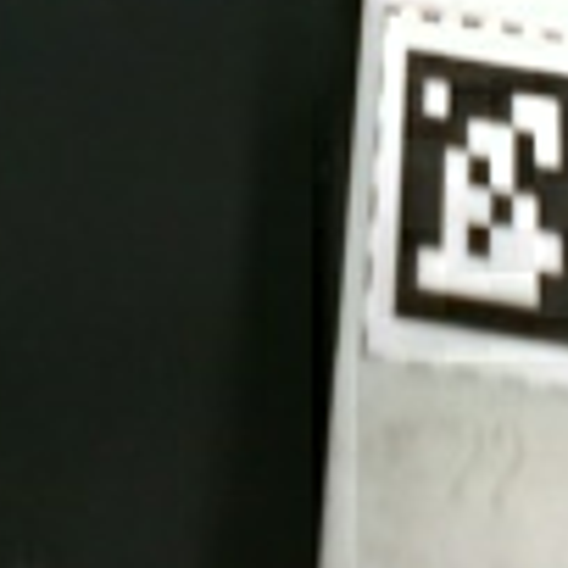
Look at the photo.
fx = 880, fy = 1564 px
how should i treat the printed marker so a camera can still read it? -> keep it flat, clean and uncovered
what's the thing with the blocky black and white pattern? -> it looks like a printed fiducial marker, the kind cameras use for tracking.
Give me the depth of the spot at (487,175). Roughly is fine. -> 93mm
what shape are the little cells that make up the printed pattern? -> they're square.
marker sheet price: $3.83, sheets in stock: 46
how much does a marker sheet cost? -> a marker sheet costs $3.83.
